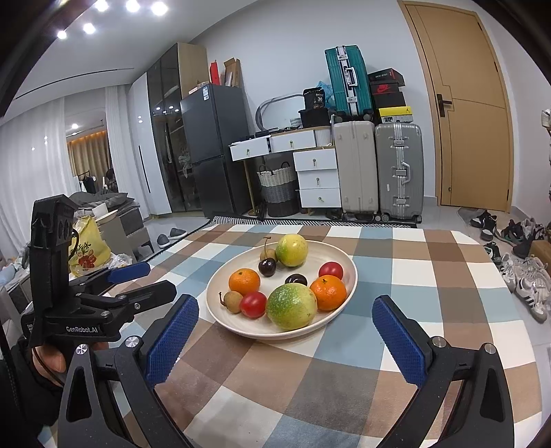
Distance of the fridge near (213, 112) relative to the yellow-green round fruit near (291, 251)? 90.3 in.
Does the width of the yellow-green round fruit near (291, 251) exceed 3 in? No.
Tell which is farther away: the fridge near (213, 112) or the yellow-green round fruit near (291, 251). The fridge.
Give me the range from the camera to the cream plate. 15.1 in.
